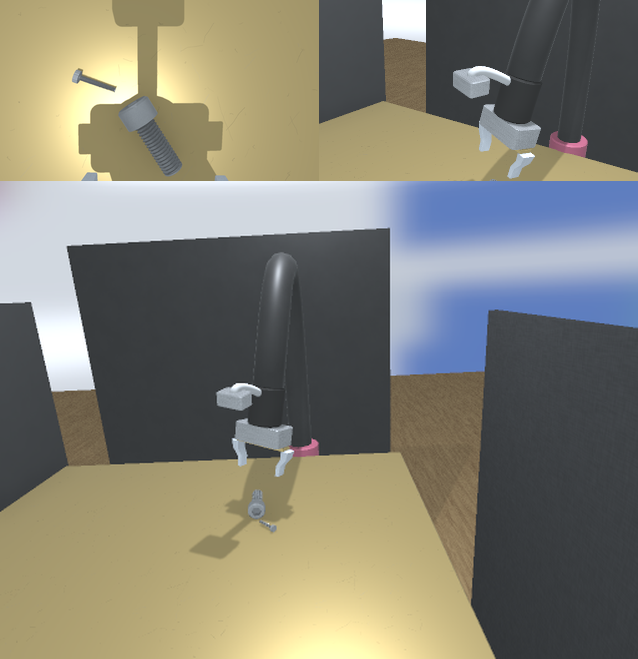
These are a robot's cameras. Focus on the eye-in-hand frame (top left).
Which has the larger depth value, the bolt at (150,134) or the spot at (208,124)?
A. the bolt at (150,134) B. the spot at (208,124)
B
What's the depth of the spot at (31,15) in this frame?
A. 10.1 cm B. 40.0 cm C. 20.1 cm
C
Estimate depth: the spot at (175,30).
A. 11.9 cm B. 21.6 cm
B
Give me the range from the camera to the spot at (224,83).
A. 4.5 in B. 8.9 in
B
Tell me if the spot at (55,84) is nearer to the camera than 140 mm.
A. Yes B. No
B
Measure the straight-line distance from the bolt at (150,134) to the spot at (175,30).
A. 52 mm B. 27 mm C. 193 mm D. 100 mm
D
